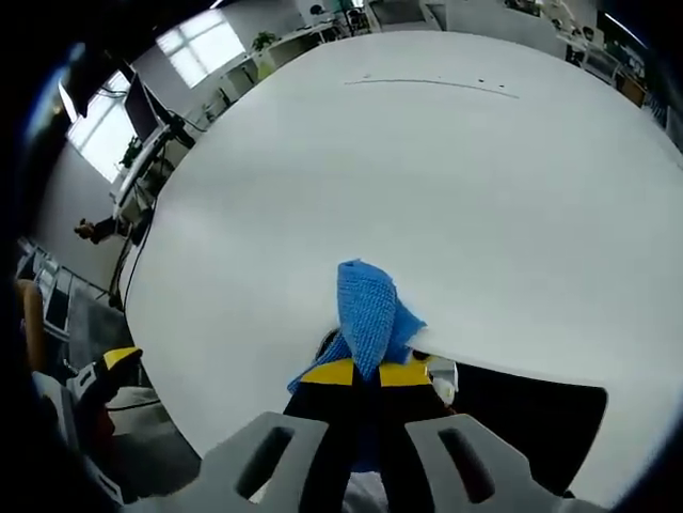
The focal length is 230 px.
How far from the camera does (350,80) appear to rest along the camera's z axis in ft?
1.040

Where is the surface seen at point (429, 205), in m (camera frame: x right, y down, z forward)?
(0.061, -0.043, 0.169)

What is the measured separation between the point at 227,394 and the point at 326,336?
0.384 ft

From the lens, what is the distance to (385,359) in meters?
0.096

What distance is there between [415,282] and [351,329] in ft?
0.233

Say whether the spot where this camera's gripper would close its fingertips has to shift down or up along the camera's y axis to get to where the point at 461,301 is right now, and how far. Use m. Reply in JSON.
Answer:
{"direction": "up", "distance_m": 0.028}

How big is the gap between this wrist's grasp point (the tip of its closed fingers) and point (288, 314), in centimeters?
7.4

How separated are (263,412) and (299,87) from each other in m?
0.562

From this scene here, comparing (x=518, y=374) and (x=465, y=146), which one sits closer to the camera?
(x=518, y=374)

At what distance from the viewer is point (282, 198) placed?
0.223 meters

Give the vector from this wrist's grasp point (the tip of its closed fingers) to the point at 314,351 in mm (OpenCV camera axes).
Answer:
(-39, 10, 22)

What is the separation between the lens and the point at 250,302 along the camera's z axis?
18.2 centimetres

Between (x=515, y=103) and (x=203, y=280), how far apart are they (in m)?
0.470

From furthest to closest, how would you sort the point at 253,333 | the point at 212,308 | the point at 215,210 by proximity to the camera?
the point at 215,210 > the point at 212,308 > the point at 253,333

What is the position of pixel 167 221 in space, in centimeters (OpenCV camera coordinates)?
(-36.8, -7.5, 32.5)

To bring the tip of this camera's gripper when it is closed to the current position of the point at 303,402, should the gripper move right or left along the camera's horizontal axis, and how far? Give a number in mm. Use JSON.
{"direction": "left", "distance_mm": 29}

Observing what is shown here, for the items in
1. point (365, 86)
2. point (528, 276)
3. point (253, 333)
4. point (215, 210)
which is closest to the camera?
point (528, 276)

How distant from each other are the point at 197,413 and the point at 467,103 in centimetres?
48.5

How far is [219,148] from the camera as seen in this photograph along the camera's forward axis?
373 mm

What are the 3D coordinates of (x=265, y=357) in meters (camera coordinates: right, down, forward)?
(-0.071, 0.078, 0.158)

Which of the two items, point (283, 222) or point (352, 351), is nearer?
point (352, 351)

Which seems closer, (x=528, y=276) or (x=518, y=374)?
(x=518, y=374)

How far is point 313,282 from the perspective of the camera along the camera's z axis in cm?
17.1

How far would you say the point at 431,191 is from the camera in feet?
0.570

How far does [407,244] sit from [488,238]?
0.063 m

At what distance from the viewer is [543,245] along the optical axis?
5.02 inches

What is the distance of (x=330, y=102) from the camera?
29.3 cm
